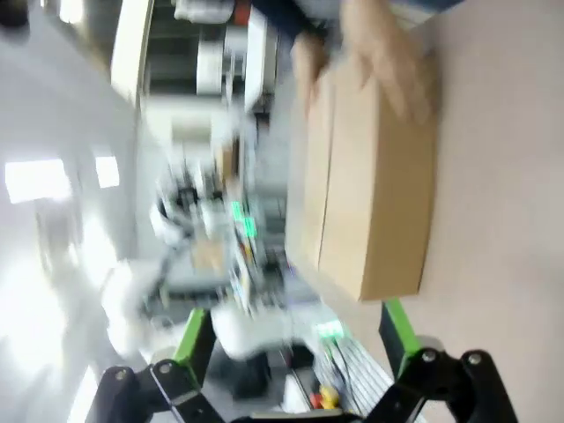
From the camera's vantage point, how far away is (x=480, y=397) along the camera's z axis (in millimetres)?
68

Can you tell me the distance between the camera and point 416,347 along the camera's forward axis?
0.317 ft

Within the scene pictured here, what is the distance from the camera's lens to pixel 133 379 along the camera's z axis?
0.295ft

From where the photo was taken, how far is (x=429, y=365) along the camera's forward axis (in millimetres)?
88

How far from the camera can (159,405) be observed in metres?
0.092

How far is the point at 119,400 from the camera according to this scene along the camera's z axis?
0.265ft

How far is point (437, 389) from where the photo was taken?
81 mm
